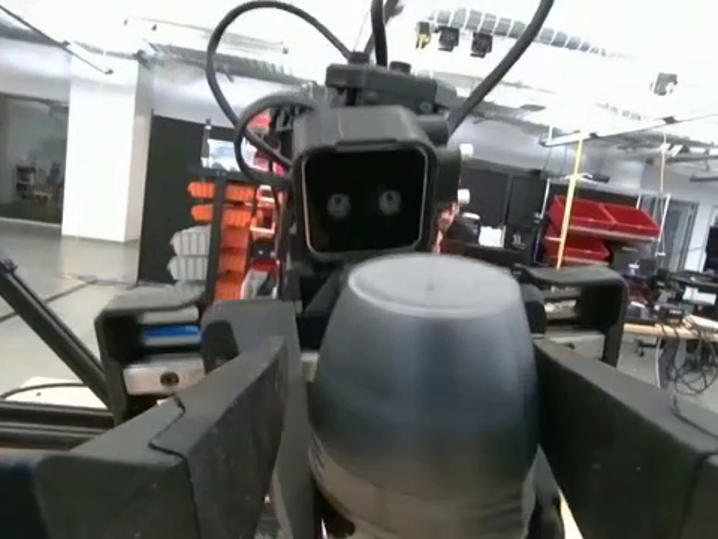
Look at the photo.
### Estimate how far from the lens the spot at pixel 2,72 is.
1) 831.5 centimetres 2) 485.5 centimetres
2

### In this image, which is closer: the spot at pixel 670,105 or the spot at pixel 561,340?
1) the spot at pixel 670,105 2) the spot at pixel 561,340
2

### What is the distance between the spot at pixel 561,340 and the spot at pixel 566,333, measured point to point?
0.7 centimetres

### which one is more distant the spot at pixel 144,355 or the spot at pixel 259,74
1) the spot at pixel 259,74 2) the spot at pixel 144,355
1

### From the camera, how far is the spot at pixel 566,333?
1) 5.9 centimetres 2) 8.5 centimetres 3) 12.3 centimetres 4) 17.8 centimetres
4

### Can you tell how far the spot at pixel 346,147 is from the camera?
1) 7.9 centimetres 2) 15.9 centimetres 3) 31.8 centimetres
2

### If you stretched a string from the spot at pixel 2,72 straight to the spot at pixel 670,105, how long would it be?
1) 177.7 centimetres 2) 346.4 centimetres 3) 1317.1 centimetres 4) 675.5 centimetres
4

